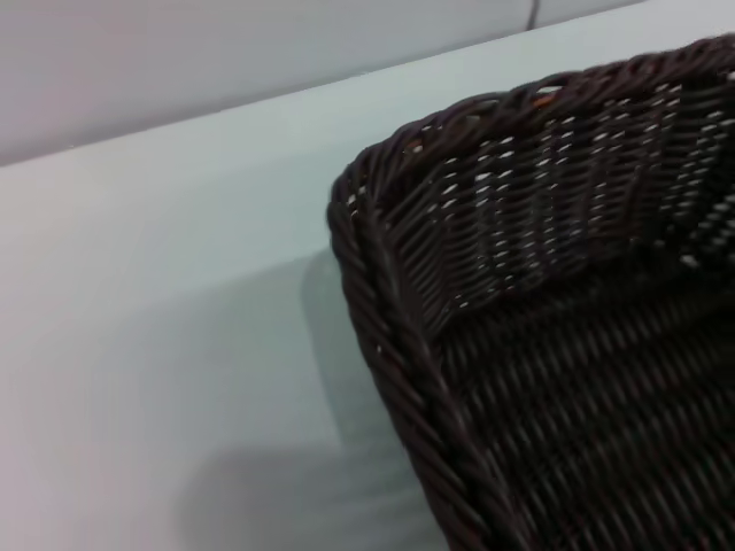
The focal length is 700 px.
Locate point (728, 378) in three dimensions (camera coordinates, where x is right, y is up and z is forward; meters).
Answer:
(0.189, -0.051, 0.362)

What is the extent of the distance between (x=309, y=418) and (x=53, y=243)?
0.190 meters

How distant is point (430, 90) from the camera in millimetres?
484

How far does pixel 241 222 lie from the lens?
422mm

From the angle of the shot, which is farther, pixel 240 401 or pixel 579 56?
pixel 579 56

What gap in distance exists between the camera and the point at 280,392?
35.8 cm

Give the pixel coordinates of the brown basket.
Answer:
[505, 311]

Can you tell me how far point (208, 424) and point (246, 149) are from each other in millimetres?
190

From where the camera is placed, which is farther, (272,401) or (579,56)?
(579,56)

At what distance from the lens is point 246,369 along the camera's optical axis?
36.5 centimetres

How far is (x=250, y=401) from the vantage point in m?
0.355

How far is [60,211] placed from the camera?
0.429 m

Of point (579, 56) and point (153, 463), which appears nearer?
point (153, 463)

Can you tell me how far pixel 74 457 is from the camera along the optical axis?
33.8cm

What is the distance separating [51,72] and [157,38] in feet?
0.211

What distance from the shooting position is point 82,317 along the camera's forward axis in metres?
0.384

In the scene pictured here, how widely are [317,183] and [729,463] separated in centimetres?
27.1

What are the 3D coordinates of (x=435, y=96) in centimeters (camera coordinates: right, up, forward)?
(5.2, 12.4, 48.0)
